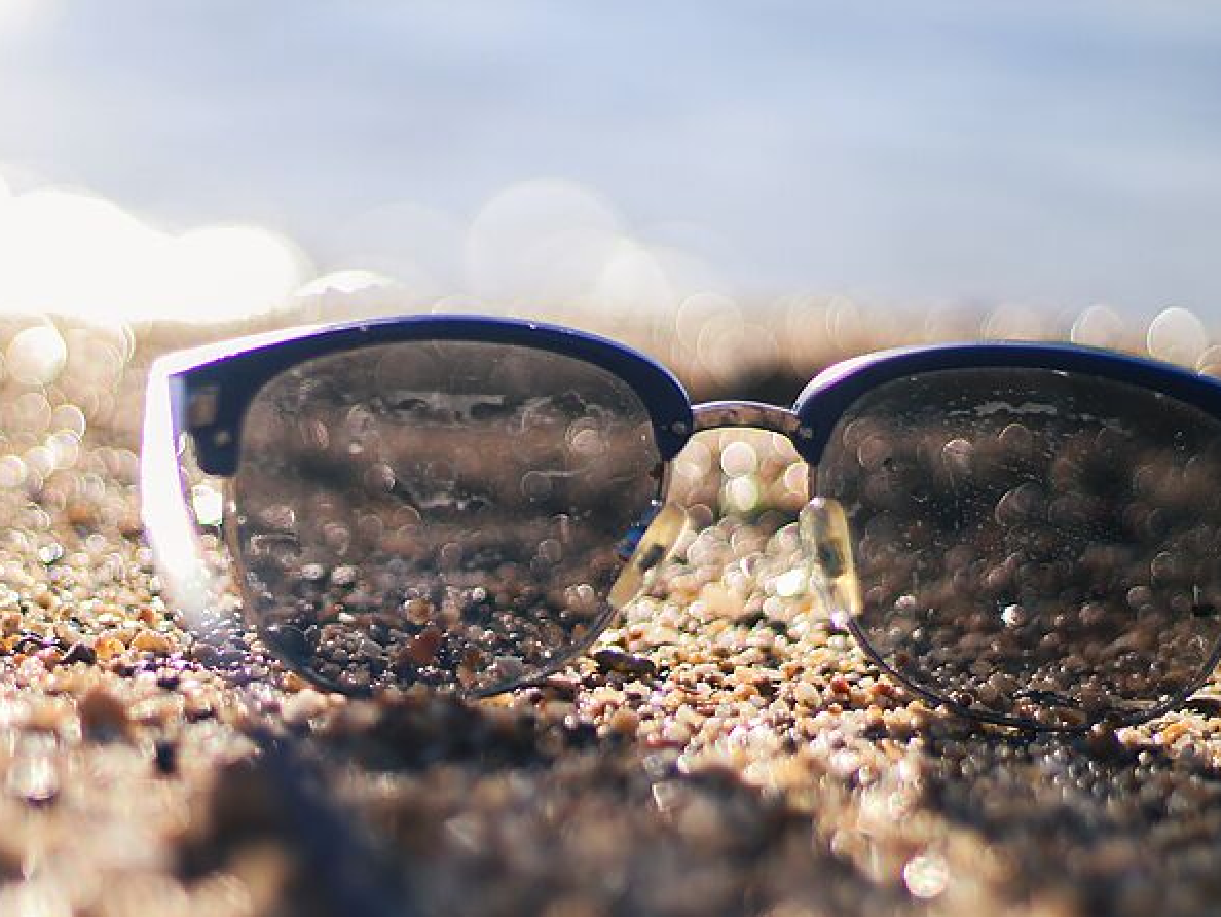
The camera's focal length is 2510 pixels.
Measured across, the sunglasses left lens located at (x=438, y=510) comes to 0.050 m.
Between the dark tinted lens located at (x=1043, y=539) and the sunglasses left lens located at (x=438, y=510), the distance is 0.071 m.
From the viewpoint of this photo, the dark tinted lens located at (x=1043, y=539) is 0.296 m away.
